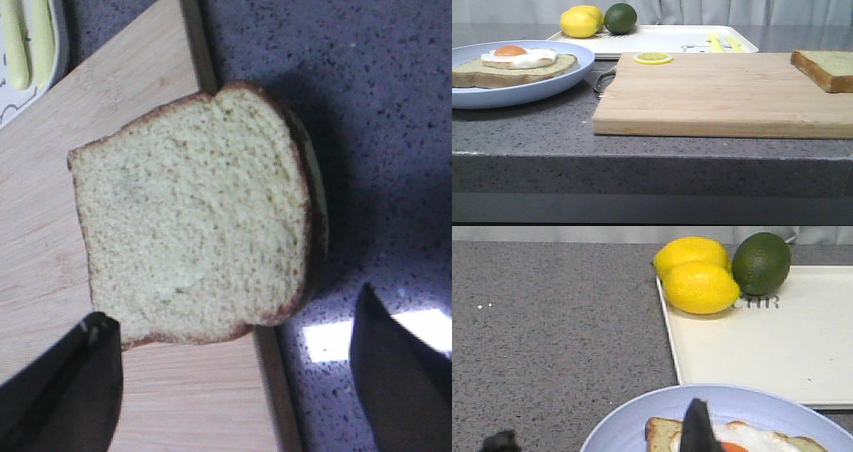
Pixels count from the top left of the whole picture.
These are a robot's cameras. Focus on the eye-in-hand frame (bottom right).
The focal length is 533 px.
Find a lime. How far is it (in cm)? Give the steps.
Pixel: (761, 262)
Edge pixels: (761, 233), (761, 296)
Span in pixels = 296 - 233 = 63 px
Physical span ≈ 7.4 cm
Depth = focal length × physical span / span in pixels = 533 × 7.4 / 63 = 62.6 cm
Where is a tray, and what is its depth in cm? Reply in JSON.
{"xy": [806, 341], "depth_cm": 56.6}
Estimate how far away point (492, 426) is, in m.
0.451
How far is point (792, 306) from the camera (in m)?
0.624
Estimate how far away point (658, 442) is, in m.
0.406
